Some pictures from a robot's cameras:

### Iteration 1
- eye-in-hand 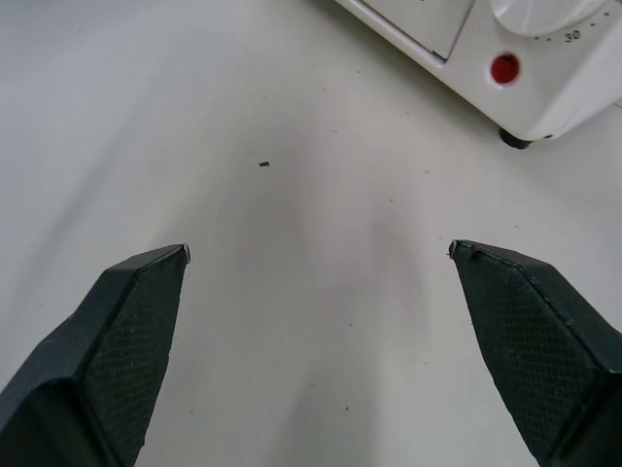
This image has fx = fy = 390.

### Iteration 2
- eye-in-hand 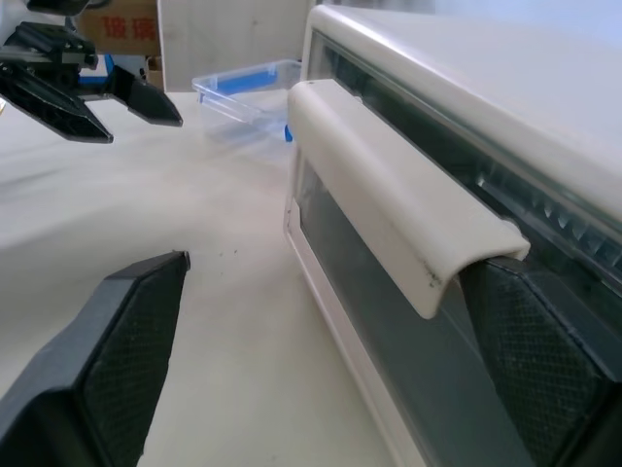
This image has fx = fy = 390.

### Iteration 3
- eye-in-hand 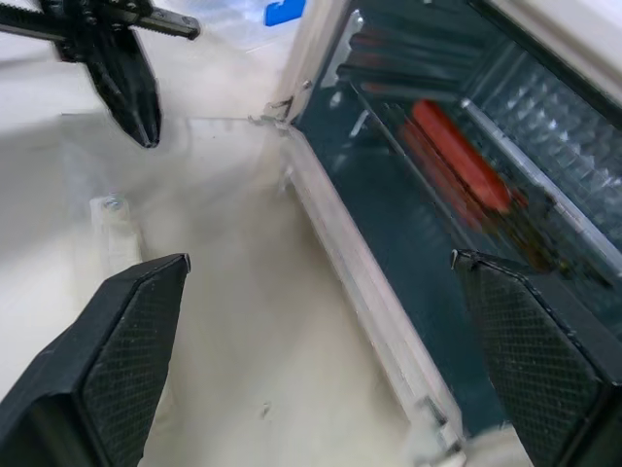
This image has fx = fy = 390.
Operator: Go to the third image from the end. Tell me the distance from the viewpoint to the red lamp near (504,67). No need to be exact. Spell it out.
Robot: One hundred sixty-three millimetres
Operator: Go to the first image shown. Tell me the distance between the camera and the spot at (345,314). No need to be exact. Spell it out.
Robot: One hundred forty millimetres
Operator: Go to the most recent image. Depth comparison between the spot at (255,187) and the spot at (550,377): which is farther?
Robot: The spot at (255,187)
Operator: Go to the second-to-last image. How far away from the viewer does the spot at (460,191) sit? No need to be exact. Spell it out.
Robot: One hundred two millimetres
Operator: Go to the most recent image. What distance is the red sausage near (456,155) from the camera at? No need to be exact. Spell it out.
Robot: Two hundred eighty-five millimetres
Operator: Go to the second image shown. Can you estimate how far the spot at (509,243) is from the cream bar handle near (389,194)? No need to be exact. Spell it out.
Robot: Thirty-three millimetres
